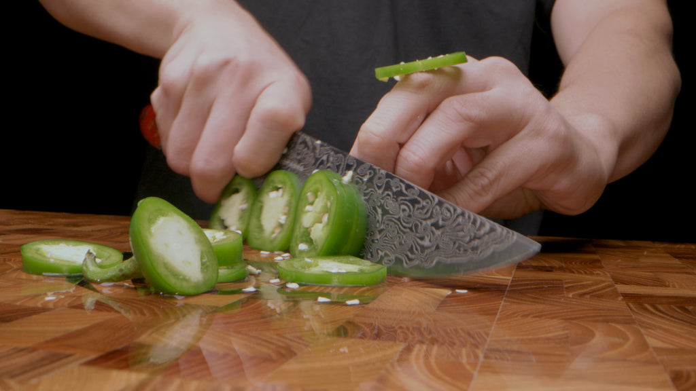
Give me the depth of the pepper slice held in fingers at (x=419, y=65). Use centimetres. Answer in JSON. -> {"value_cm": 53.6}
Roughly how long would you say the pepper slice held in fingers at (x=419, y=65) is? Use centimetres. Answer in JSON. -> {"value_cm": 5.5}
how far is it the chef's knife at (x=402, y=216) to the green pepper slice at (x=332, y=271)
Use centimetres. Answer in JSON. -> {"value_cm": 6.2}
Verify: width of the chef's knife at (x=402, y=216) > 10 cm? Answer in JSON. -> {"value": false}
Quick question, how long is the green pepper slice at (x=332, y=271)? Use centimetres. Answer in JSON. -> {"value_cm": 6.1}
